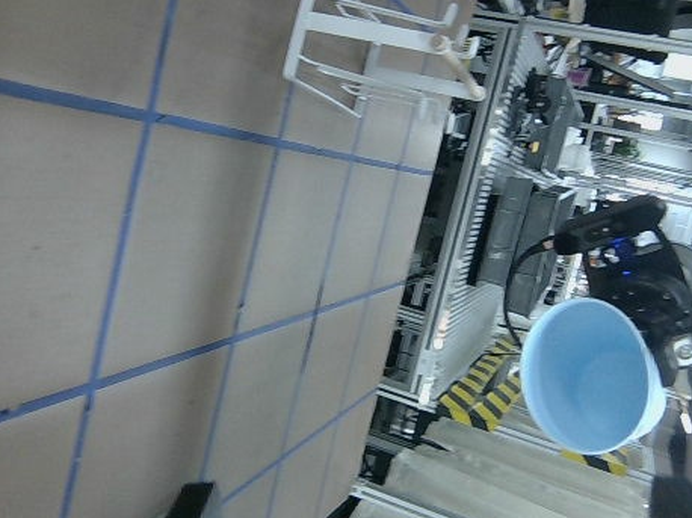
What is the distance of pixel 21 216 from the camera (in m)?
0.513

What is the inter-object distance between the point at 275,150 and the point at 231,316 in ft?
0.665

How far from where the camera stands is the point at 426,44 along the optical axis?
0.735 metres

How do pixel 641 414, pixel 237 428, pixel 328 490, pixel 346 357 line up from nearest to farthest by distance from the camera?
pixel 641 414 → pixel 237 428 → pixel 346 357 → pixel 328 490

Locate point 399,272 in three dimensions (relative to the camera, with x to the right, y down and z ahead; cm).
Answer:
(11.1, 2.8, 145.7)

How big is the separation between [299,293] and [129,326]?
0.382 m

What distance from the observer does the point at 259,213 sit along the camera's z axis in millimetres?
842

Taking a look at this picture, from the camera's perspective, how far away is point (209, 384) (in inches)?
32.83

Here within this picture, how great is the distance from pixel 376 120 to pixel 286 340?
375 mm

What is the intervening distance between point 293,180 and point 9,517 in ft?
1.596

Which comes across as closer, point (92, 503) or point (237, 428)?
point (92, 503)

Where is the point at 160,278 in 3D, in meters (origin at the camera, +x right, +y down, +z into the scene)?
(-0.177, 0.019, 0.688)

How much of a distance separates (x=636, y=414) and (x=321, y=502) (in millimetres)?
1009

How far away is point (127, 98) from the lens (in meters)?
0.581

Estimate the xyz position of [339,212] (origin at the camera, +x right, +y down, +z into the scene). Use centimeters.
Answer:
(-1.0, -7.1, 107.1)

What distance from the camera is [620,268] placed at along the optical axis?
505mm

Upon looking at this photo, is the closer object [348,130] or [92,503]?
[92,503]

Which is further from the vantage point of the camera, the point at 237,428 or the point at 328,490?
the point at 328,490

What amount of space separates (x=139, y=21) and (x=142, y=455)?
1.403ft

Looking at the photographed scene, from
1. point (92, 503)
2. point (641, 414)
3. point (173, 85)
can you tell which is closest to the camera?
point (641, 414)

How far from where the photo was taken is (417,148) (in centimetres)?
135.0

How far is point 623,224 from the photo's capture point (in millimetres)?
517

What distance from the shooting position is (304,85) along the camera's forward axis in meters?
0.850
